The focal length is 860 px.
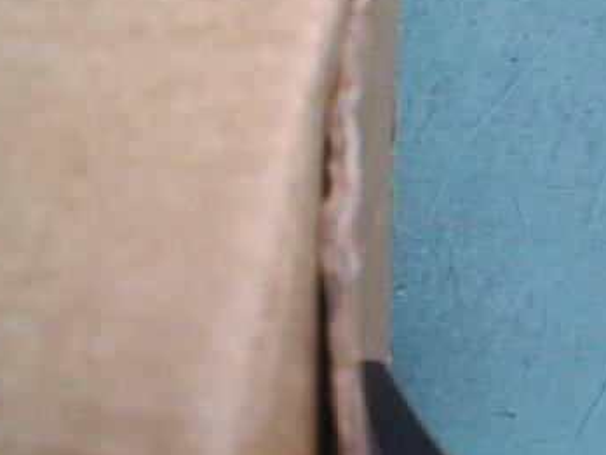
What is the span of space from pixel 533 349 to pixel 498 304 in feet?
0.06

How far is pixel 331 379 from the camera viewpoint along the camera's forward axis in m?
0.10

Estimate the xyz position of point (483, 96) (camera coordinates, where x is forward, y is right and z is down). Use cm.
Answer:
(29.4, 6.2, -4.5)

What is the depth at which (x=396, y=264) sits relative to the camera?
0.914ft

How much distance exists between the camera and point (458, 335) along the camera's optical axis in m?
0.27

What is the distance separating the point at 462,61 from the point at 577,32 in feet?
0.14

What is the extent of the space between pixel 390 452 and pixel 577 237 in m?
0.20

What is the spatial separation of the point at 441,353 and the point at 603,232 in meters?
0.07

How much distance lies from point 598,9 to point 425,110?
72mm

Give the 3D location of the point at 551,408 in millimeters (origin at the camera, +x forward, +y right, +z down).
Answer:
(261, 75, 54)

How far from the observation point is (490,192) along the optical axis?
0.28 meters

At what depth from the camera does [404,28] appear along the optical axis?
304mm

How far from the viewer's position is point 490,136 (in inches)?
11.39

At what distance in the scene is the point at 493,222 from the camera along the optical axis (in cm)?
28.0

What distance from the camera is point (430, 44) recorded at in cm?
30.2

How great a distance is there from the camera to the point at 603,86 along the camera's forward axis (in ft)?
0.96

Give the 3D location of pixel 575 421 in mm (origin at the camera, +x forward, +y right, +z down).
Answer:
(260, 81, 58)

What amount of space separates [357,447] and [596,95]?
228 millimetres
